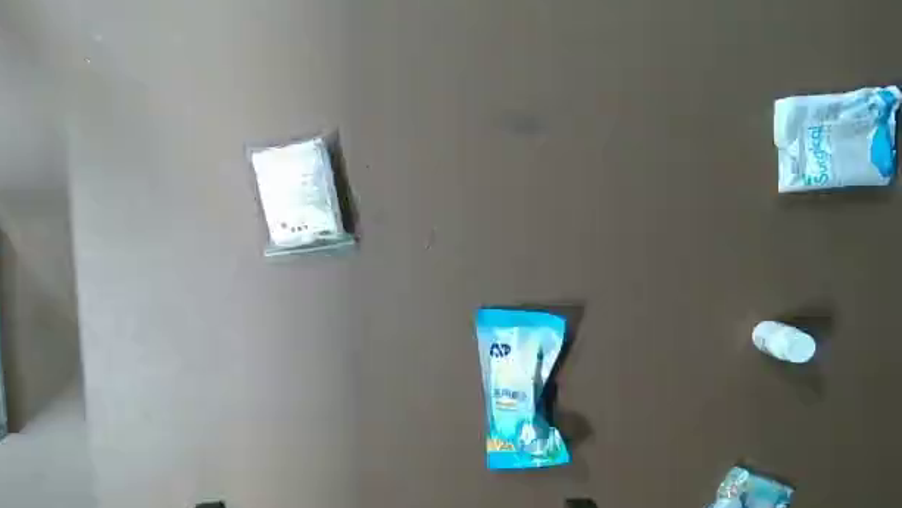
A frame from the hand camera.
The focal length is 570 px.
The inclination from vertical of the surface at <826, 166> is 83 degrees.
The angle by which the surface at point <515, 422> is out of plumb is 65 degrees.
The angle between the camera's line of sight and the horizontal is 86 degrees.
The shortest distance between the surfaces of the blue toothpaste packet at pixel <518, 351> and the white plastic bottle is 0.195 m.
